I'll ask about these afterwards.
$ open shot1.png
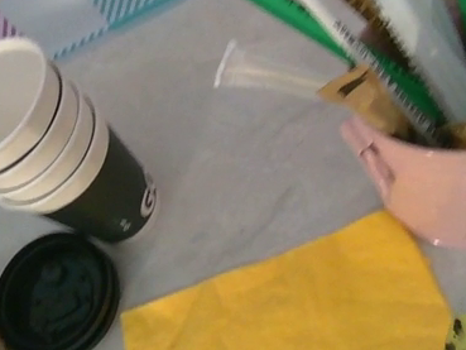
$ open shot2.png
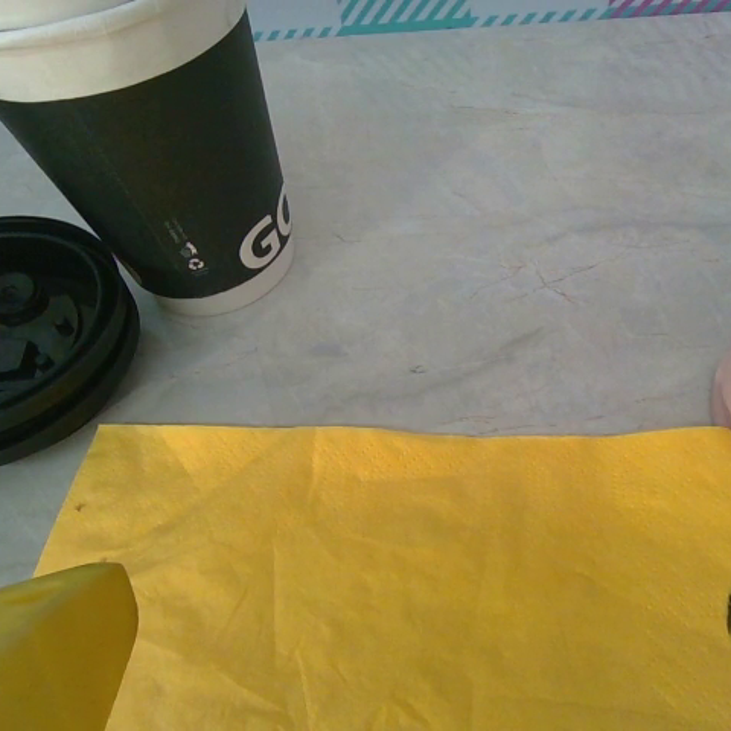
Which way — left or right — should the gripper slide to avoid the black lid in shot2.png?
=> right
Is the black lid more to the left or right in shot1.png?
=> left
